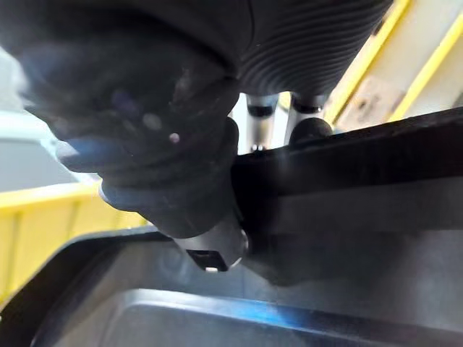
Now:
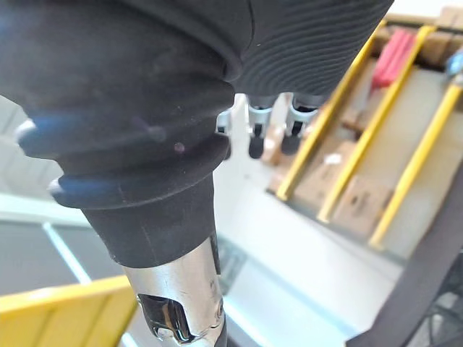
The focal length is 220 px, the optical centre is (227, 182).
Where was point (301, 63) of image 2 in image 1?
on the gripper
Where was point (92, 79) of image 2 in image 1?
on the gripper
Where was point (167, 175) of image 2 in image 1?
moved
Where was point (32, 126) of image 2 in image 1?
on the gripper
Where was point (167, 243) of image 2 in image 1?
on the gripper
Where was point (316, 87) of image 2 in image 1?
on the gripper
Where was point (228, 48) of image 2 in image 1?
on the gripper
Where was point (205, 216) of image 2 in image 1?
on the gripper
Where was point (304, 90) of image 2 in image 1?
on the gripper
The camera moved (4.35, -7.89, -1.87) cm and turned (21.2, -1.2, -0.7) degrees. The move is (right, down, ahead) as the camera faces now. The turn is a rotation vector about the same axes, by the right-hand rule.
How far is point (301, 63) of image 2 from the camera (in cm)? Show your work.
Same point in image 1: it moves with the camera, so can't triangulate
Depth ≈ 7.3 cm
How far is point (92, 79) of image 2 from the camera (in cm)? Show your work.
Same point in image 1: it moves with the camera, so can't triangulate
Depth ≈ 4.4 cm
